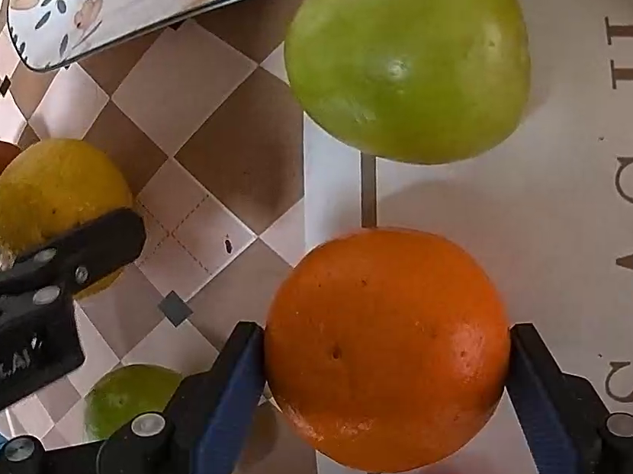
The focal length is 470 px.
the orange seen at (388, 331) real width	5.5 centimeters
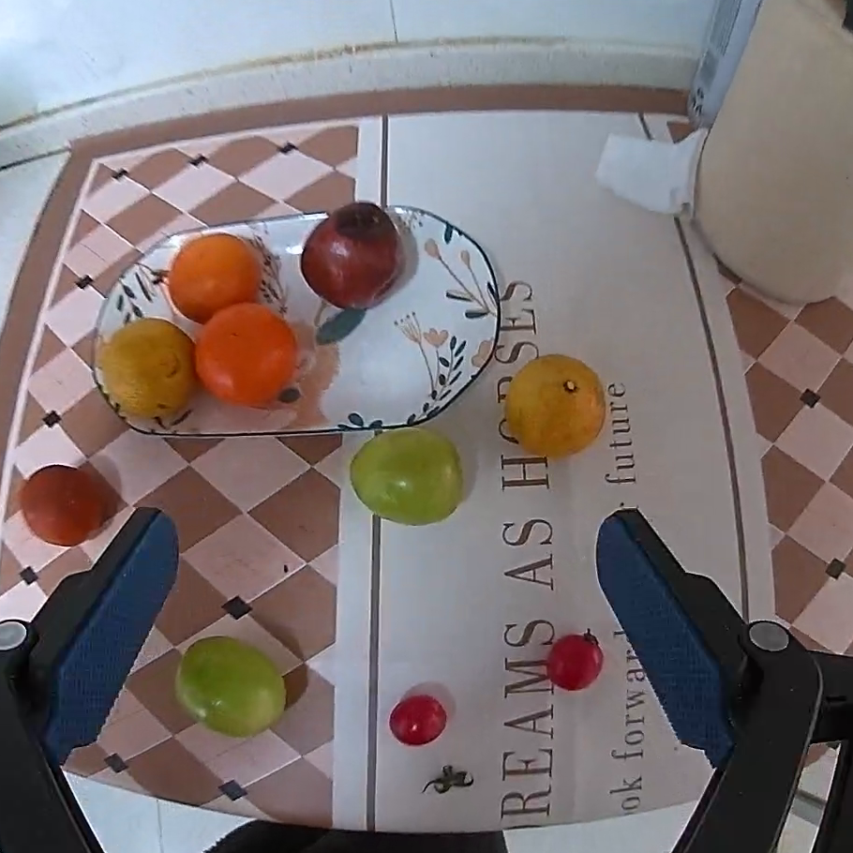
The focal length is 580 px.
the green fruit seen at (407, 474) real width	5.7 centimeters
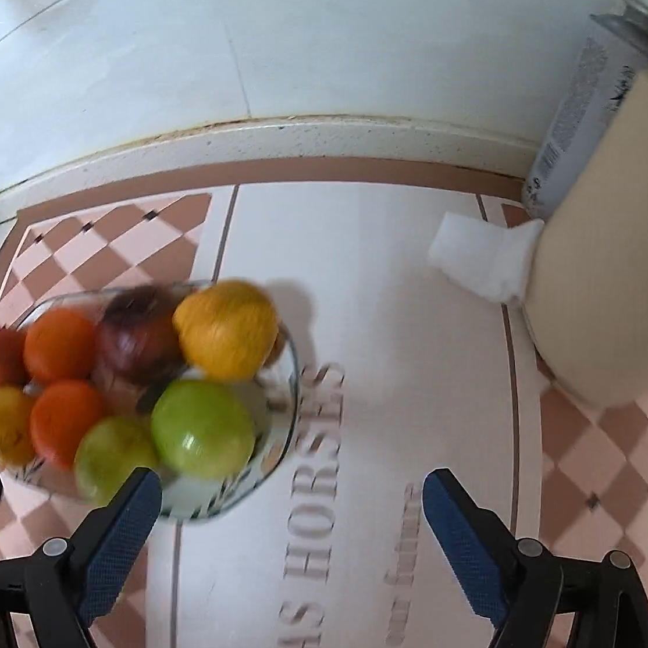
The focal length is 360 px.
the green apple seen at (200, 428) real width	5.7 centimeters
